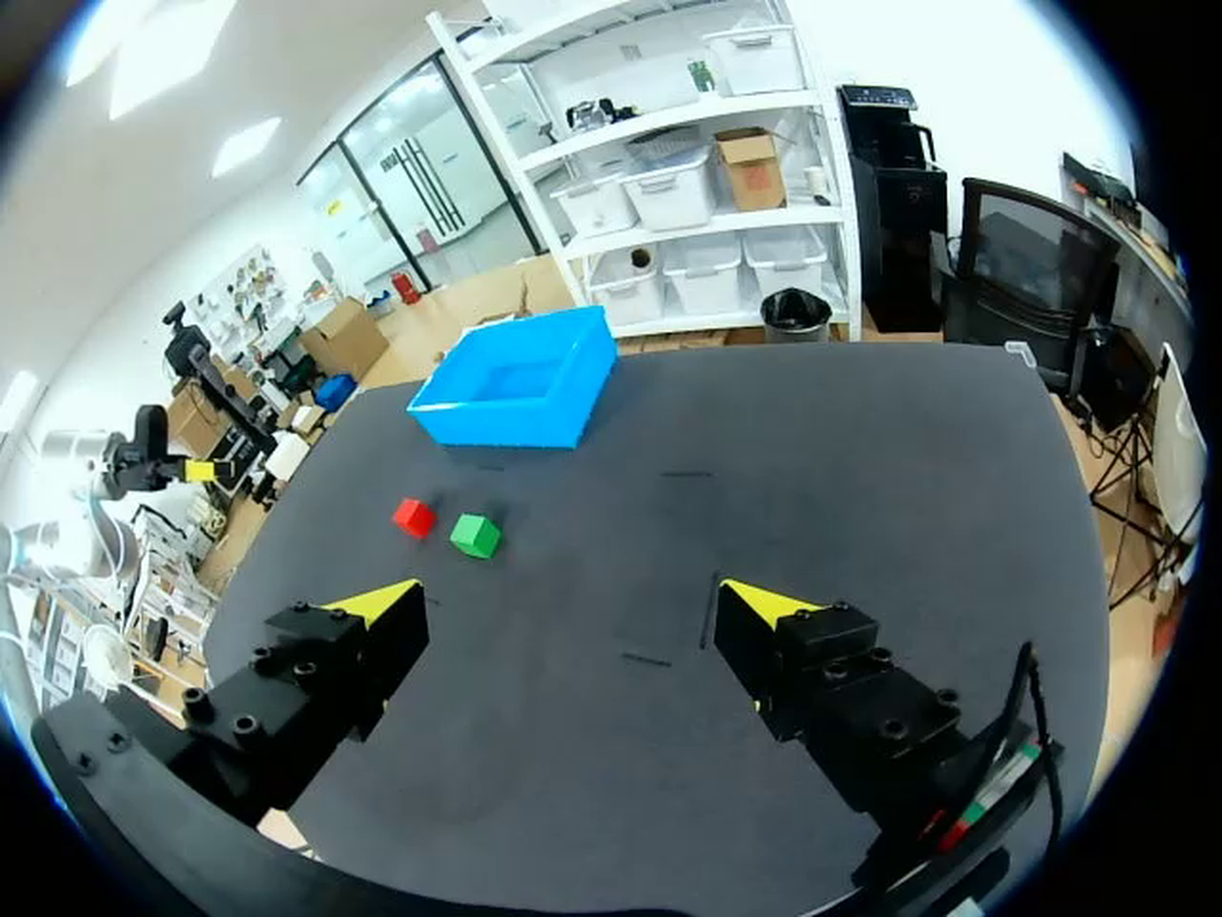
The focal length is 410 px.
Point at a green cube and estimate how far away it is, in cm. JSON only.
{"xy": [472, 535], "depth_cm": 34.8}
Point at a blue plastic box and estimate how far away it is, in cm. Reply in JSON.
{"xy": [520, 383], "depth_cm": 54.5}
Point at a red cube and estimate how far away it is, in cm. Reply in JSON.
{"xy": [413, 516], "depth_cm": 40.4}
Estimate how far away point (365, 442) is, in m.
0.62
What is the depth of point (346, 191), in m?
3.04
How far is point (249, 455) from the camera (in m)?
2.40
